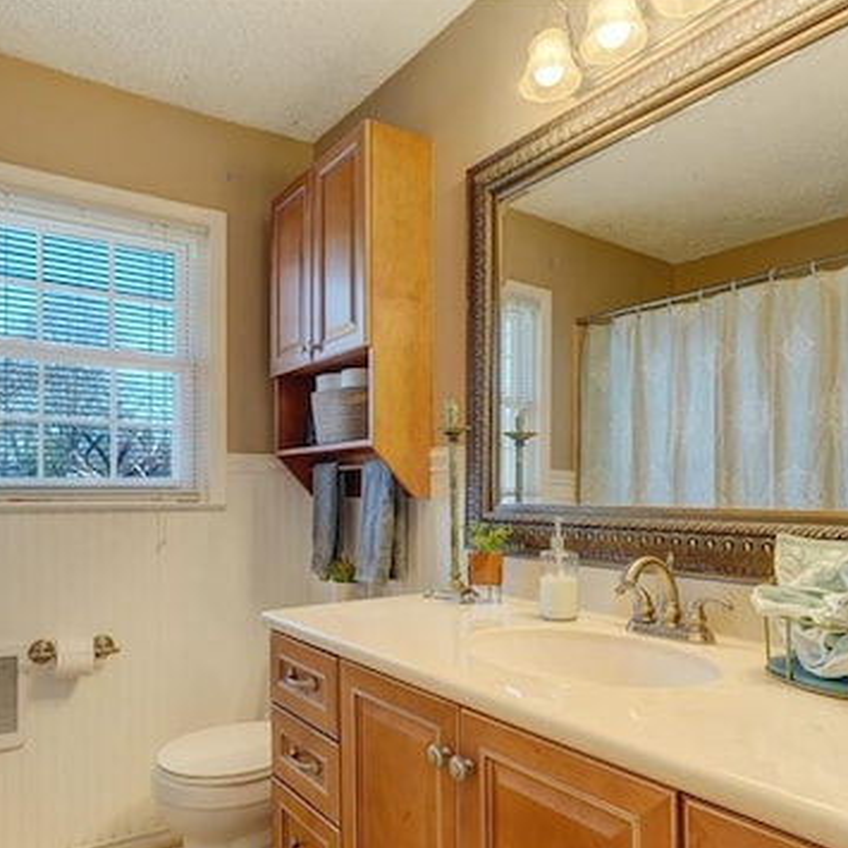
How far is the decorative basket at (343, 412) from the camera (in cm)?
208.8
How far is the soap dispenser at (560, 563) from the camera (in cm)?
145.5
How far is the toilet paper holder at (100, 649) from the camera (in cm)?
209.8
